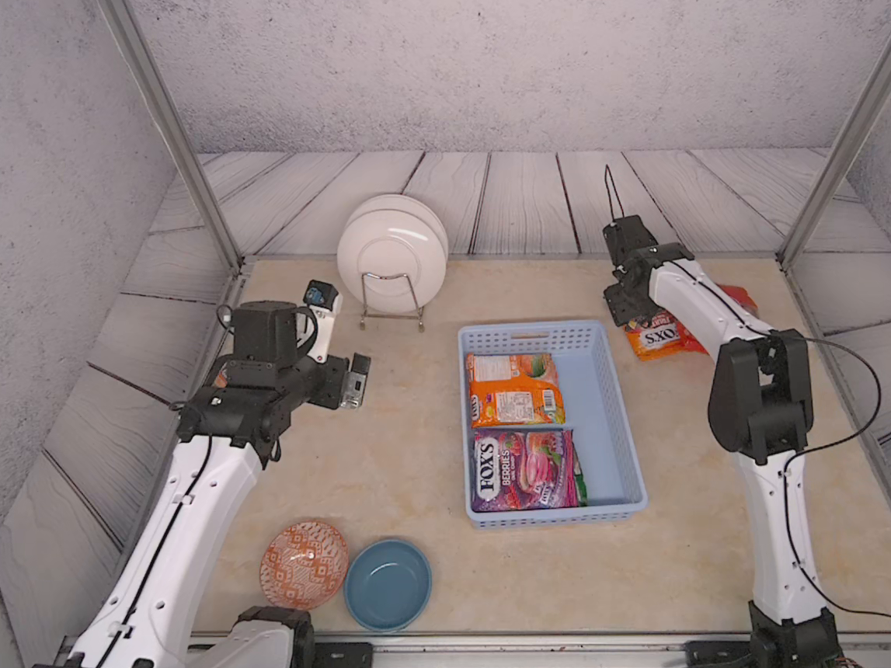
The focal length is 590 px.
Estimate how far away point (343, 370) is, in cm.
69.8
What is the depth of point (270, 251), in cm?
127.1
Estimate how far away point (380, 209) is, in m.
1.046
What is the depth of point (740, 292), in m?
1.113
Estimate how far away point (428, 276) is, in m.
1.058
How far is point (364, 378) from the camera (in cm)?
71.6
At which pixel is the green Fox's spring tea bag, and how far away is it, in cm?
(579, 481), 88.2 cm
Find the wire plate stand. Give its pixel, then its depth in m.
(419, 318), 1.104 m
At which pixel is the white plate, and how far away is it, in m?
(391, 250), 1.032 m
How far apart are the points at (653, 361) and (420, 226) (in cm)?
48.2
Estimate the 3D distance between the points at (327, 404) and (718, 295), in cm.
48.7
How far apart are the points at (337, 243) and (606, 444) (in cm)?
58.1
